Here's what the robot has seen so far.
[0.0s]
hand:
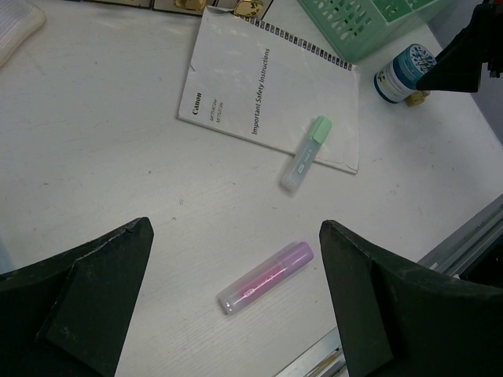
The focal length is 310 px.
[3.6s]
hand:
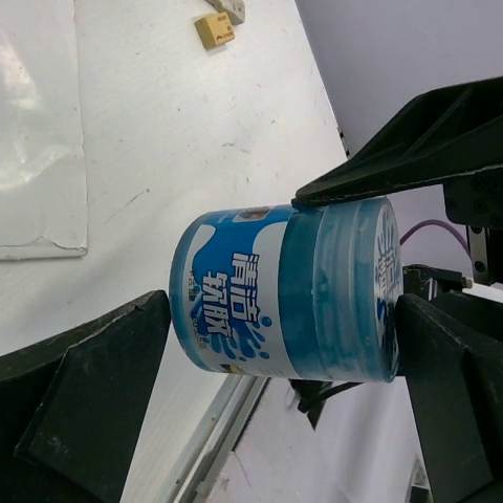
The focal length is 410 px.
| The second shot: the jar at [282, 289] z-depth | 127 millimeters. |
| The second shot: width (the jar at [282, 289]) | 82 millimeters. |
